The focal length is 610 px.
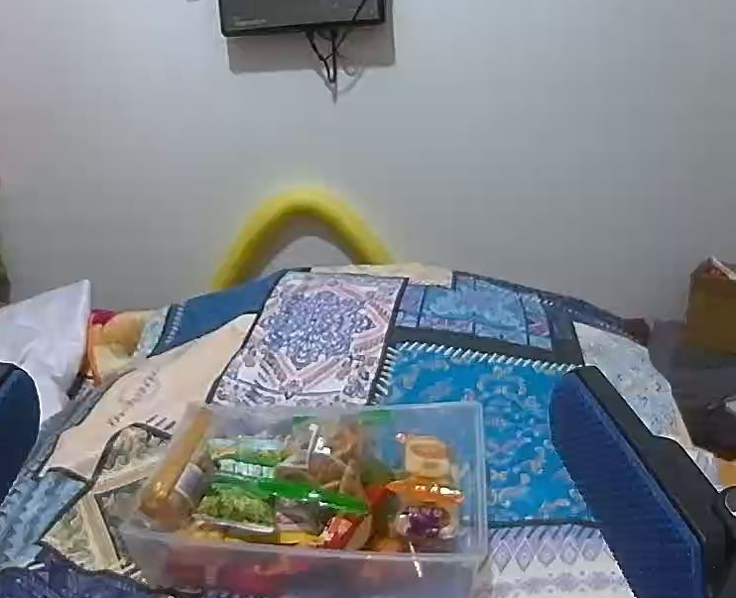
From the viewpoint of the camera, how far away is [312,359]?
67.9cm

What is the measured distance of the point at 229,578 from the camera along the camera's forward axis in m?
0.409

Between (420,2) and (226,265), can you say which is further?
(226,265)

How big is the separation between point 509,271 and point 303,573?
4.198ft

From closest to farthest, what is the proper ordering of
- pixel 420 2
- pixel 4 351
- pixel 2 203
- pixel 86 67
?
pixel 4 351
pixel 420 2
pixel 86 67
pixel 2 203

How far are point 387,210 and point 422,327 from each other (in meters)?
0.862

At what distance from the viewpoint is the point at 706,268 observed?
127.8 centimetres

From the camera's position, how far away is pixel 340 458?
0.417 m

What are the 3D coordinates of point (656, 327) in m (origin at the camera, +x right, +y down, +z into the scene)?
(0.720, 0.092, 1.416)

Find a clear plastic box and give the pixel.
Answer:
(448,558)

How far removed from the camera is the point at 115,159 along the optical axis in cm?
154.6

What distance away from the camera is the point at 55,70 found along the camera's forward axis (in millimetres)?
1452

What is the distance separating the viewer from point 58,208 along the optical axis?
1.628 m

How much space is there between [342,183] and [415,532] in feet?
3.948

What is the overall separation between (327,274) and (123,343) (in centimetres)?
35.0

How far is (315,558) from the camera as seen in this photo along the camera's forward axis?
1.237 feet

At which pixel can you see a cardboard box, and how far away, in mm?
(731, 305), 1230 mm

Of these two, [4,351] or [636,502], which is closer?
[636,502]

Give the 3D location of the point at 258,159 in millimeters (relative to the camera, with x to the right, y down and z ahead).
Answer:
(-277, -353, 1511)
